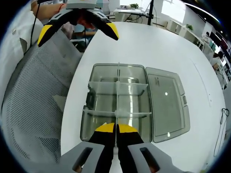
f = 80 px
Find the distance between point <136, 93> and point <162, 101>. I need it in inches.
2.5 in.
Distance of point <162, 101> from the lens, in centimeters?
14.6 cm.
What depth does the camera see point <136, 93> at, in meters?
0.171 m.
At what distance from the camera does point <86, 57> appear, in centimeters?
25.6 cm.
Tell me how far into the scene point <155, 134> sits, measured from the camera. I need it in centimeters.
10.8 cm.
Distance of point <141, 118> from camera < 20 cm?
Yes.
